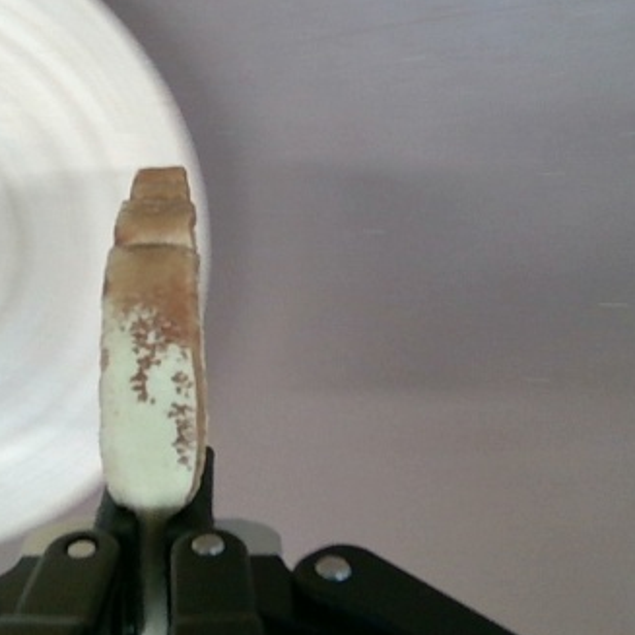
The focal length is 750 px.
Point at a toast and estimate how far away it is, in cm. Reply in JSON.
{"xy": [154, 362], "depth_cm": 13.5}
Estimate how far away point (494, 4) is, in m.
0.36
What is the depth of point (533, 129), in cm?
37.7
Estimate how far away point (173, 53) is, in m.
0.36
